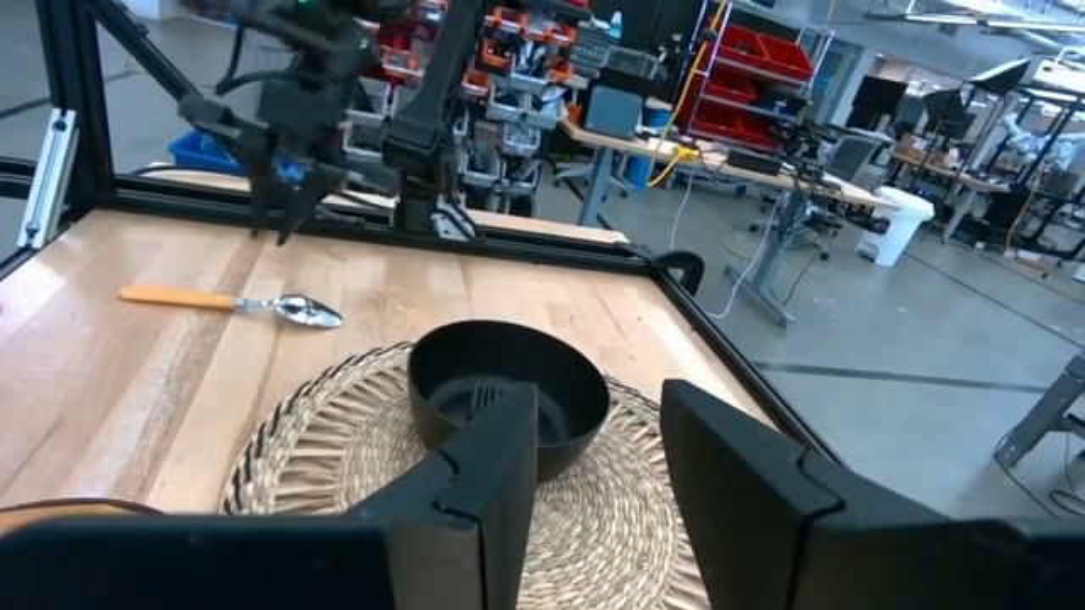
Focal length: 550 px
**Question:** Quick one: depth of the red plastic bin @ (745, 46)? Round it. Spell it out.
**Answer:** four hundred sixty-nine centimetres

